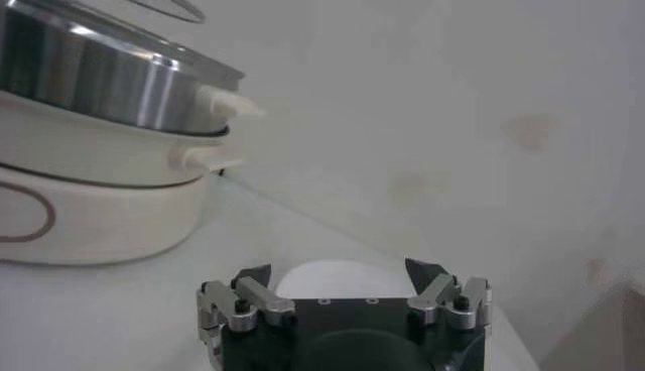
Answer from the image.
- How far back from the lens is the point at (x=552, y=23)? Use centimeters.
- ~53.5 centimeters
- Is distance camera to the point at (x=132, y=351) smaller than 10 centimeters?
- No
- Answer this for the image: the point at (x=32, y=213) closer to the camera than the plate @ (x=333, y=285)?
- Yes
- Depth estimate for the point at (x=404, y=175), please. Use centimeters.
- ~63.4 centimeters
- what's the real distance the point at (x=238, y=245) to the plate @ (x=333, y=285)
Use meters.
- ~0.144 meters
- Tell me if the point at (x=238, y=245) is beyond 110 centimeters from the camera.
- No
